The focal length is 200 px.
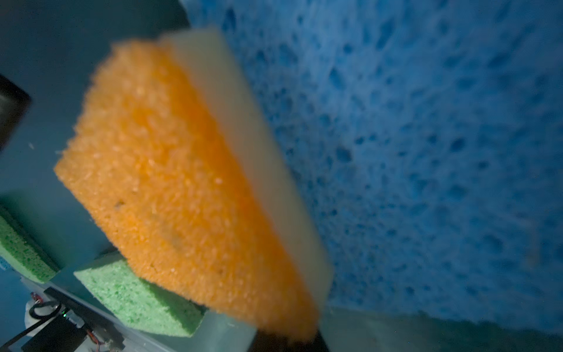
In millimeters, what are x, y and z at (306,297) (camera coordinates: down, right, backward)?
(42, 8, -65)

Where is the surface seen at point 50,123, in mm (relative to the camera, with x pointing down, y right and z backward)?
(-21, -140, -118)

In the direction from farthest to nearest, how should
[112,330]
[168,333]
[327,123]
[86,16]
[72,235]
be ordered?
1. [112,330]
2. [72,235]
3. [168,333]
4. [86,16]
5. [327,123]

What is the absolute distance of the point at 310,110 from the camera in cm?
5.6

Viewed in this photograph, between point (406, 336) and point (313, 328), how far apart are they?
0.191 ft

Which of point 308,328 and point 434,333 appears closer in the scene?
point 308,328

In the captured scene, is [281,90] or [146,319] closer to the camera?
[281,90]

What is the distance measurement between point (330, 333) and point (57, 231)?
0.915 feet

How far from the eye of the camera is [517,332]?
67mm

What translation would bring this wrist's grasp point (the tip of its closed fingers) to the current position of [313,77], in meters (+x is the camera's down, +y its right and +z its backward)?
(-0.071, 0.009, 0.042)

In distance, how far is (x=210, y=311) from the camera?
0.15 meters

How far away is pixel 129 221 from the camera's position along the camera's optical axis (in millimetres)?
75

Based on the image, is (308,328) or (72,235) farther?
(72,235)

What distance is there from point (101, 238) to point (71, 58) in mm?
145

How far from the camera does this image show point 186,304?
0.449ft

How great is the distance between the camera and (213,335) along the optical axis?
0.564 ft

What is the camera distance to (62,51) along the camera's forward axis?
0.09 meters

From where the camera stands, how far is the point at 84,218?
0.17m

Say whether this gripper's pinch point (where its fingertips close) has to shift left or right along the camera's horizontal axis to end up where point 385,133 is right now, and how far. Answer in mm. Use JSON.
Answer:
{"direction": "right", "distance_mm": 28}

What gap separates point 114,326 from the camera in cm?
31.4

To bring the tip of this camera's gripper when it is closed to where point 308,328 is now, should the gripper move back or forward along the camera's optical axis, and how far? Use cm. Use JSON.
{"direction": "back", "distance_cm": 3.4}

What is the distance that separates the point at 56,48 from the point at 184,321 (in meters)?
0.16

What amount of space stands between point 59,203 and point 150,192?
0.19 metres

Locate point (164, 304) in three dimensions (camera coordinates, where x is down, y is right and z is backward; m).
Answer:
(0.088, -0.078, -0.130)

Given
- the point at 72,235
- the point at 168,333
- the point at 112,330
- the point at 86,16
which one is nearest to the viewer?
the point at 86,16

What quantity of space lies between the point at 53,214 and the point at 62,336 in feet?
0.94

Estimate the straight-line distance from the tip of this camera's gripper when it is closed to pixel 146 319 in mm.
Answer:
137
